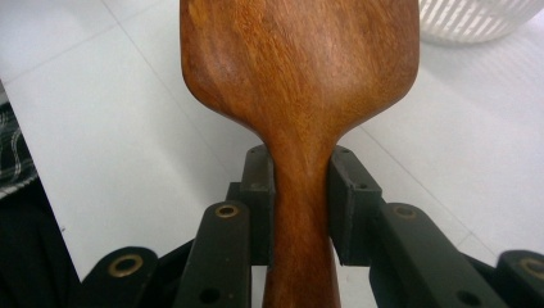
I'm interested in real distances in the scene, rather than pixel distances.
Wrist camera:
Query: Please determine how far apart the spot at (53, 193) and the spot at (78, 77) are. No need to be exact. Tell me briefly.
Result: About 10 centimeters.
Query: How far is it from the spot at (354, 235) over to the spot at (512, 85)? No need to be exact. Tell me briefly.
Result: Approximately 21 centimeters.
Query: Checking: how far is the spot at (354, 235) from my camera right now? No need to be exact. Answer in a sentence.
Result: The depth is 7 centimeters.
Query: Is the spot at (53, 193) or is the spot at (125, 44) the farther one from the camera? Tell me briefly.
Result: Farther: the spot at (125, 44)
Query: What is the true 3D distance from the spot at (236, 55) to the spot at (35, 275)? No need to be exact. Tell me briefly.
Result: Straight line: 19 centimeters.
